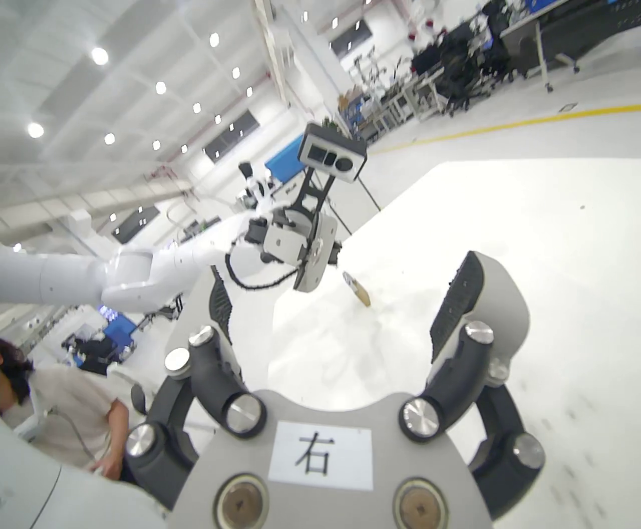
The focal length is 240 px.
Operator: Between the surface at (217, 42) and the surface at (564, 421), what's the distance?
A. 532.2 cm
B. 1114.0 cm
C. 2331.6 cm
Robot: A.
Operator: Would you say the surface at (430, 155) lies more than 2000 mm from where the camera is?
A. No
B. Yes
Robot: B.
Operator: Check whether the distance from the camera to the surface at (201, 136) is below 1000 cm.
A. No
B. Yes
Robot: B.
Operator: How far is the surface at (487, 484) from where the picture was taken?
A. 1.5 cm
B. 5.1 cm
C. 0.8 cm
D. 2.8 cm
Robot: B.
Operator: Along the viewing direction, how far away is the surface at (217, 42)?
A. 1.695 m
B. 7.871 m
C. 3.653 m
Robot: C.
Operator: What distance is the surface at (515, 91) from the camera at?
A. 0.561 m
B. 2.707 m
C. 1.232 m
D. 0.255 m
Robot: B.
